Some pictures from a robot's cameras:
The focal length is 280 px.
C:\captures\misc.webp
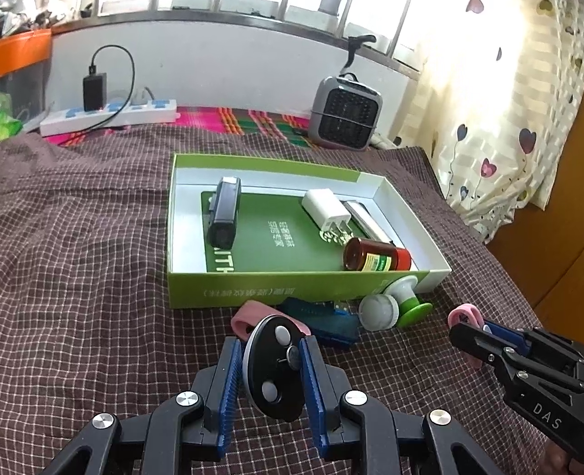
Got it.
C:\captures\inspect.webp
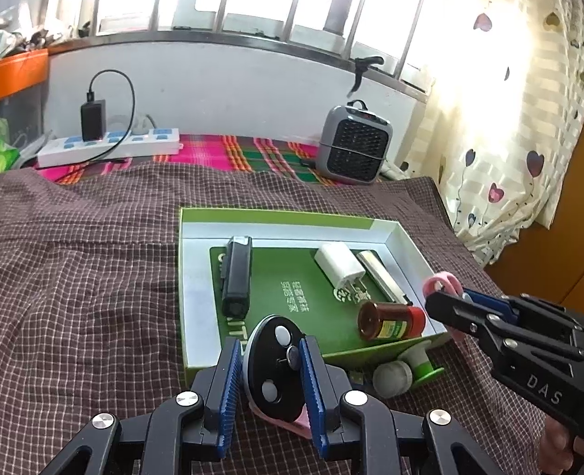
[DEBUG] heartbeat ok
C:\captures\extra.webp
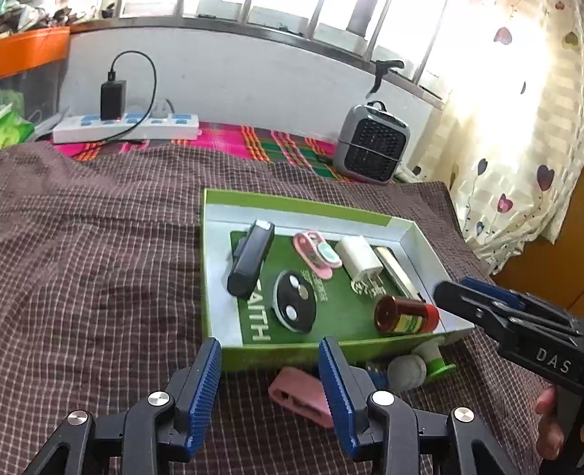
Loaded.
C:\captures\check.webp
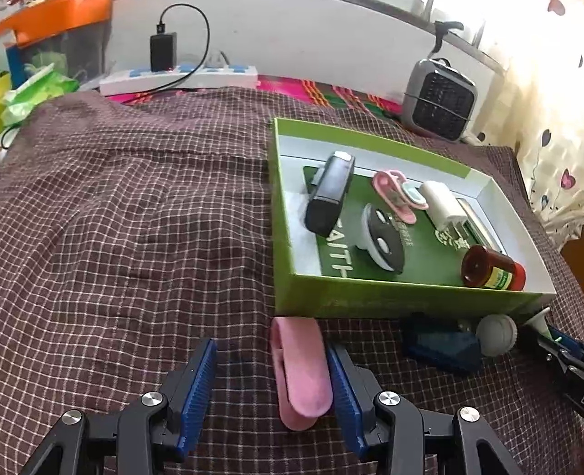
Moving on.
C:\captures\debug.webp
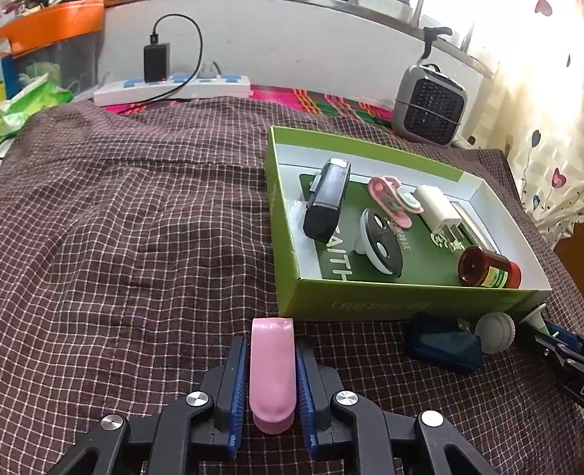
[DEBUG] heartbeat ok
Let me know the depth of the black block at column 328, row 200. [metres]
0.162

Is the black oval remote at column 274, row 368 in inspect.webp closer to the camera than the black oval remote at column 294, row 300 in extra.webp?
yep

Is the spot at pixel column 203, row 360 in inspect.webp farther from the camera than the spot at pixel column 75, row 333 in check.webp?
yep

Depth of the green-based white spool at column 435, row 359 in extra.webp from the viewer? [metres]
0.189

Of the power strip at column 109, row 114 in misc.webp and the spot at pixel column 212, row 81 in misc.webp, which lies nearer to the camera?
power strip at column 109, row 114 in misc.webp

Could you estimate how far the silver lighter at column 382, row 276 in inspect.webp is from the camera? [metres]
0.270

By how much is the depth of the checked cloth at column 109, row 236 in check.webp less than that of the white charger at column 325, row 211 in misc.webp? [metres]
0.119

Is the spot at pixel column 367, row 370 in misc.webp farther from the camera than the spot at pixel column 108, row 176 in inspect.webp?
nope

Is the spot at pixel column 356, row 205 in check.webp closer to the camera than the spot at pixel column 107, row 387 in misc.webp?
nope

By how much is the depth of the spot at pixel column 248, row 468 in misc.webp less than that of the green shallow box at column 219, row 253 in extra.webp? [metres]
0.119

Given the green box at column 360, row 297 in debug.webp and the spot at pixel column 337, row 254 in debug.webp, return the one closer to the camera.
green box at column 360, row 297 in debug.webp

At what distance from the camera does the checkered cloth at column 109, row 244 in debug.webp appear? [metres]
0.138

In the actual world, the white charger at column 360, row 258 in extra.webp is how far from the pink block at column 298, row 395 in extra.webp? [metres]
0.142

